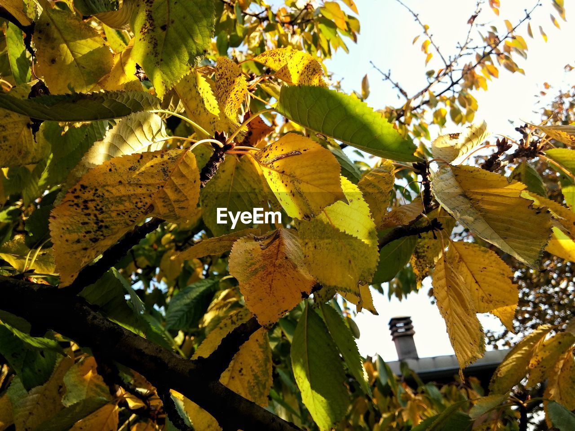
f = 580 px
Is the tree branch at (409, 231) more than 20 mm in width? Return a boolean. false
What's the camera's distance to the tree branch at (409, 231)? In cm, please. It's roughly 52.1 cm from the lens.
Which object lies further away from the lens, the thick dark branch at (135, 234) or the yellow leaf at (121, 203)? The farther one is the thick dark branch.
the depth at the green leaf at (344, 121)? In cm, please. Its depth is about 38.7 cm.
